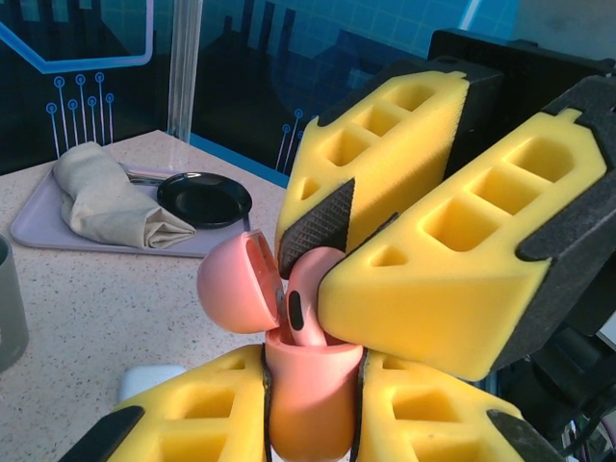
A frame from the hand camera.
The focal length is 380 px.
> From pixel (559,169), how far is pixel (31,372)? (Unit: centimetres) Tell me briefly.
Straight line: 43.0 cm.
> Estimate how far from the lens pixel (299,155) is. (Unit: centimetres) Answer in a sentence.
It's 9.4 cm away.
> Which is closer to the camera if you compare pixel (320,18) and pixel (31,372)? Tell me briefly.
Pixel (31,372), I think.
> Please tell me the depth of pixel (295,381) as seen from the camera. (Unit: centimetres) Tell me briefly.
7.1 cm from the camera.
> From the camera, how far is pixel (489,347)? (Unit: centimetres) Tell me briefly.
Estimated at 7.0 cm.
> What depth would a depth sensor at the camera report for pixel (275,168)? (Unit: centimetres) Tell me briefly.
Around 81.9 cm.
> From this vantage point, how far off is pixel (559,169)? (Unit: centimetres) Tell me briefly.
Roughly 7.2 cm from the viewpoint.
